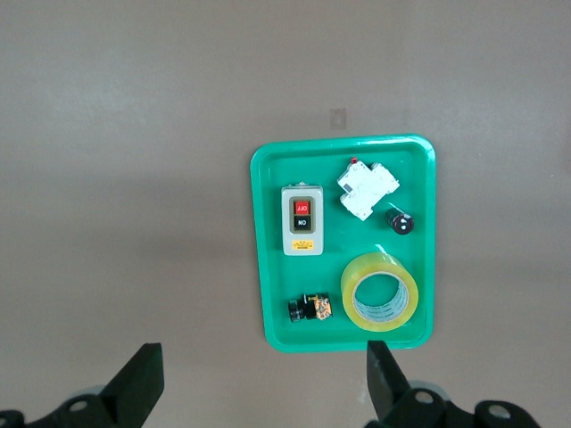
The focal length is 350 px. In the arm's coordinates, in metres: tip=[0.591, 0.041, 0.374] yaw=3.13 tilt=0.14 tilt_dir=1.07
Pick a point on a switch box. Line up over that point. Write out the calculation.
Switch box: pixel (302, 200)
Spot straight below the gripper: (296, 212)
Offset right in the image ≈ 0.008 m
Offset up in the image ≈ 0.017 m
Image right, in the arm's axes = (cos(yaw), sin(yaw)) = (cos(3.13), sin(3.13)) = (-1.000, 0.012)
Image up, in the arm's axes = (-sin(yaw), cos(yaw)) = (-0.012, -1.000)
Move = offset right * image right + offset up * image up = 0.008 * (-1.000, 0.012) + 0.017 * (-0.012, -1.000) = (-0.008, -0.017) m
Target = tip + move = (0.591, 0.041) + (-0.008, -0.017) = (0.583, 0.024) m
Length of the move = sqrt((-0.008)^2 + (-0.017)^2) = 0.019 m
Lined up to begin with (within 0.02 m)? 0.019 < 0.02, so yes
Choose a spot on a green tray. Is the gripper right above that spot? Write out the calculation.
Green tray: pixel (316, 162)
Spot straight below the gripper: (296, 212)
Offset right in the image ≈ 0.028 m
Offset up in the image ≈ 0.065 m
Image right, in the arm's axes = (cos(yaw), sin(yaw)) = (cos(3.13), sin(3.13)) = (-1.000, 0.012)
Image up, in the arm's axes = (-sin(yaw), cos(yaw)) = (-0.012, -1.000)
Move = offset right * image right + offset up * image up = 0.028 * (-1.000, 0.012) + 0.065 * (-0.012, -1.000) = (-0.029, -0.065) m
Target = tip + move = (0.591, 0.041) + (-0.029, -0.065) = (0.562, -0.024) m
Length of the move = sqrt((-0.029)^2 + (-0.065)^2) = 0.071 m
Lined up (within 0.02 m)? 0.071 >= 0.02, so no
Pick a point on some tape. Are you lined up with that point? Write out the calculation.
Tape: pixel (387, 316)
Spot straight below the gripper: (296, 212)
Offset right in the image ≈ 0.136 m
Offset up in the image ≈ -0.166 m
Image right, in the arm's axes = (cos(yaw), sin(yaw)) = (cos(3.13), sin(3.13)) = (-1.000, 0.012)
Image up, in the arm's axes = (-sin(yaw), cos(yaw)) = (-0.012, -1.000)
Move = offset right * image right + offset up * image up = 0.136 * (-1.000, 0.012) + (-0.166) * (-0.012, -1.000) = (-0.134, 0.168) m
Target = tip + move = (0.591, 0.041) + (-0.134, 0.168) = (0.457, 0.209) m
Length of the move = sqrt((-0.134)^2 + 0.168^2) = 0.215 m
Lined up (within 0.02 m)? 0.215 >= 0.02, so no
